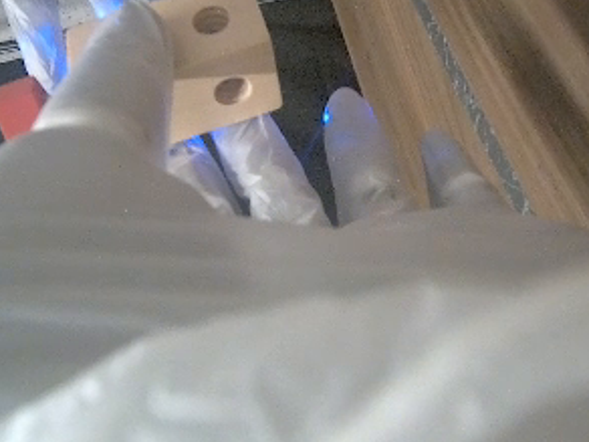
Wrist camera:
Depth reading at pixel <73, 5>?
[a] 0.42 m
[b] 0.78 m
Answer:
b
Depth reading at pixel <323, 182>?
[a] 0.60 m
[b] 0.29 m
Answer:
a
Depth reading at pixel <362, 11>?
[a] 0.90 m
[b] 0.19 m
[c] 0.54 m
[d] 0.32 m
Answer:
c
Depth reading at pixel <583, 180>?
[a] 0.10 m
[b] 0.20 m
[c] 0.05 m
Answer:
b
Depth reading at pixel <475, 112>?
[a] 0.18 m
[b] 0.29 m
[c] 0.77 m
[d] 0.47 m
Answer:
b
Depth reading at pixel <299, 91>?
[a] 1.08 m
[b] 1.75 m
[c] 0.42 m
[d] 0.67 m
Answer:
d
Check whether the distance from the camera to pixel <396, 35> exceeds 0.2 m.
[a] Yes
[b] No
Answer:
a
